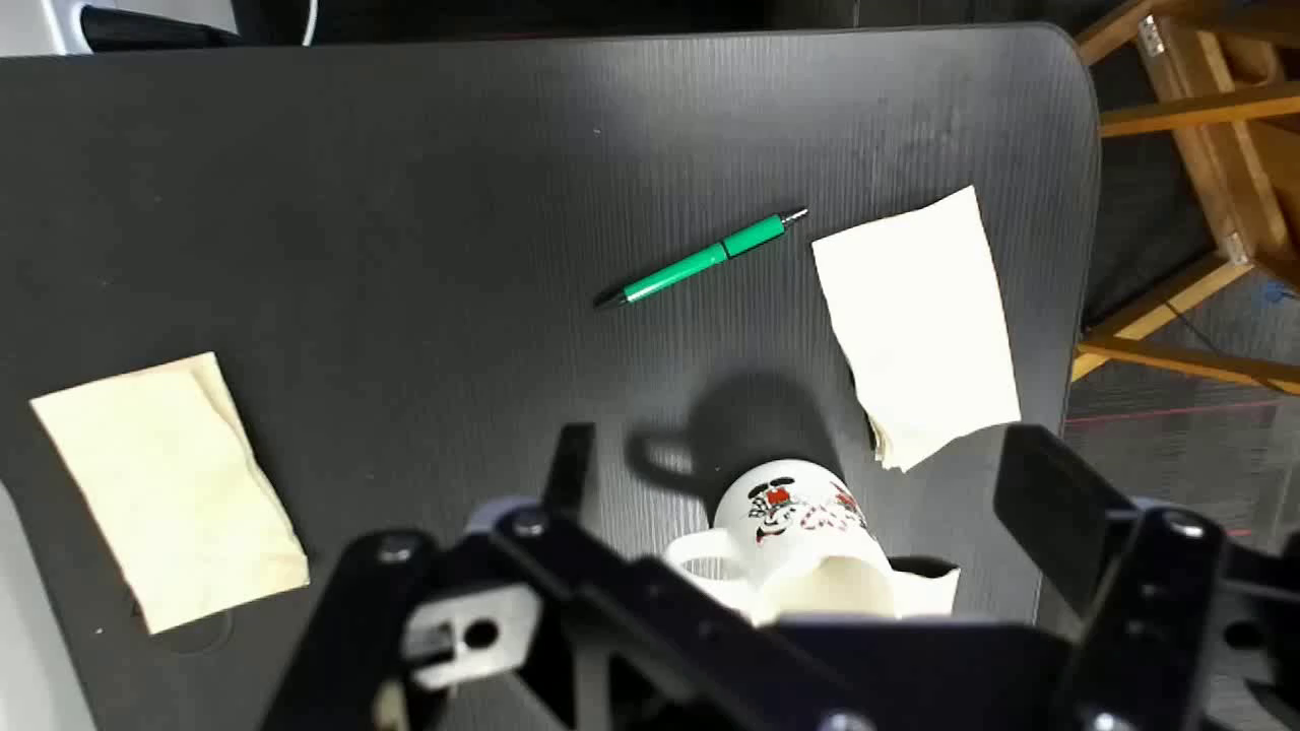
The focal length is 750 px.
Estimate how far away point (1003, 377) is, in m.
0.488
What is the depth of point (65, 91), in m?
0.390
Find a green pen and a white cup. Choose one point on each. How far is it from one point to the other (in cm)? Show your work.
Green pen: pixel (756, 235), depth: about 43.5 cm
White cup: pixel (792, 539), depth: about 42.1 cm
Difference in the image plane: about 17.6 cm
Depth difference = 43.5 - 42.1 = 1.4 cm
Total distance = sqrt(difference in the image plane^2 + depth difference^2) = sqrt(17.6^2 + 1.4^2) = 17.7 cm
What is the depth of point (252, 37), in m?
1.065
